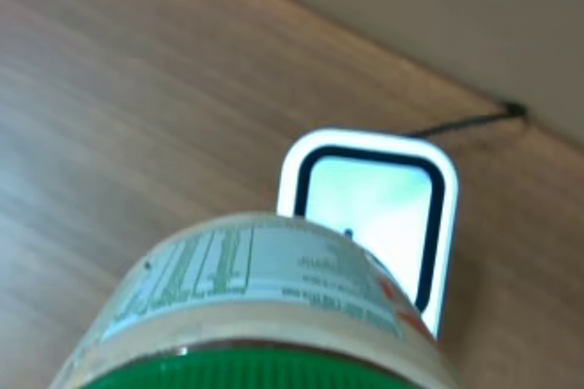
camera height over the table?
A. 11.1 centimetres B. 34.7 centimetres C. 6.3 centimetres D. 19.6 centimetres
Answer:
B
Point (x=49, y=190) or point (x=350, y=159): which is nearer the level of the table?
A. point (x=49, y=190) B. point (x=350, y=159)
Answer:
A
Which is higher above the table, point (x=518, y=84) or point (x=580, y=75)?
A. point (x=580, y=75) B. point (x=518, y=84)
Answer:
A
